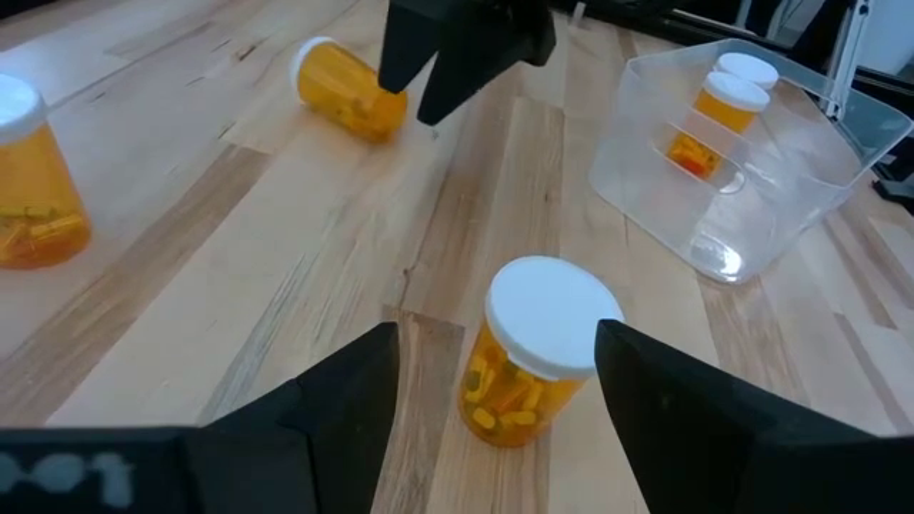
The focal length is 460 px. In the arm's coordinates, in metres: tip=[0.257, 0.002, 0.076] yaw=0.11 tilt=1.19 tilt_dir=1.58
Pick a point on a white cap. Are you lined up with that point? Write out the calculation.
White cap: pixel (550, 300)
Spot straight below the gripper: (431, 492)
Gap right in the picture ≈ 0.025 m
Gap up in the picture ≈ 0.037 m
Picture right, in the arm's axes = (cos(yaw), sin(yaw)) = (cos(0.11), sin(0.11)) = (0.994, 0.110)
Picture up, in the arm's axes = (-sin(yaw), cos(yaw)) = (-0.110, 0.994)
Move = gap right × picture right + gap up × picture up = 0.025 × (0.994, 0.110) + 0.037 × (-0.110, 0.994) = (0.021, 0.040) m
Target = tip + move = (0.257, 0.002) + (0.021, 0.040) = (0.278, 0.042) m
Length of the move = √(0.021² + 0.040²) = 0.045 m
Lined up (within 0.02 m)? 0.045 ≥ 0.02, so no
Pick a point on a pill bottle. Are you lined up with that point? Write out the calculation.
Pill bottle: pixel (531, 366)
Spot straight below the gripper: (431, 492)
Gap right in the picture ≈ 0.019 m
Gap up in the picture ≈ 0.015 m
Picture right, in the arm's axes = (cos(yaw), sin(yaw)) = (cos(0.11), sin(0.11)) = (0.994, 0.110)
Picture up, in the arm's axes = (-sin(yaw), cos(yaw)) = (-0.110, 0.994)
Move = gap right × picture right + gap up × picture up = 0.019 × (0.994, 0.110) + 0.015 × (-0.110, 0.994) = (0.017, 0.017) m
Target = tip + move = (0.257, 0.002) + (0.017, 0.017) = (0.274, 0.019) m
Length of the move = √(0.017² + 0.017²) = 0.024 m
Lined up (within 0.02 m)? 0.024 ≥ 0.02, so no
